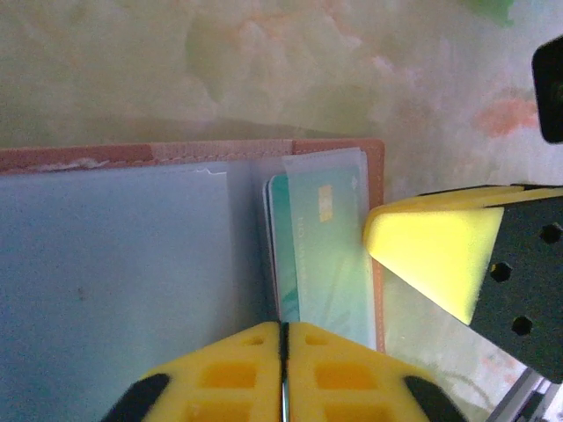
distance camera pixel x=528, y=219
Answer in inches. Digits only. 3.8
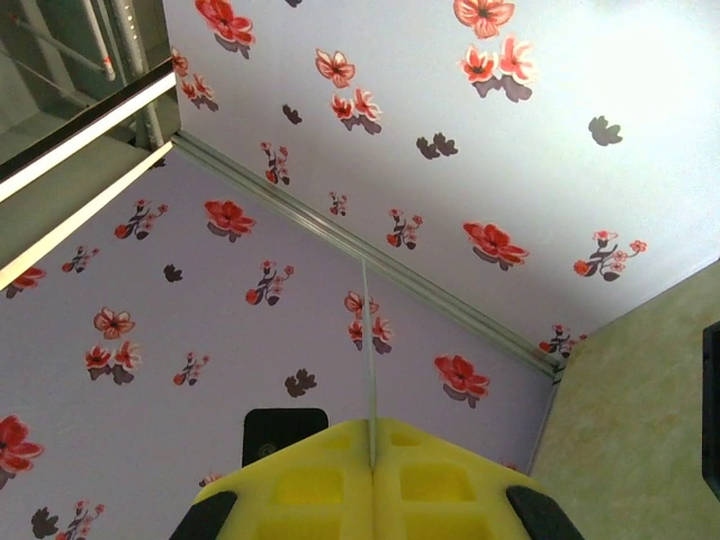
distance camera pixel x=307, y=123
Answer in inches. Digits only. 30.7
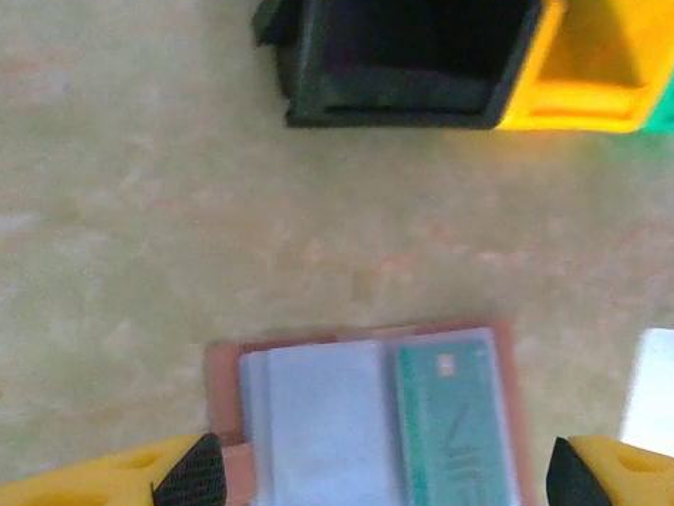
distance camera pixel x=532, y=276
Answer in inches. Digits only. 12.7
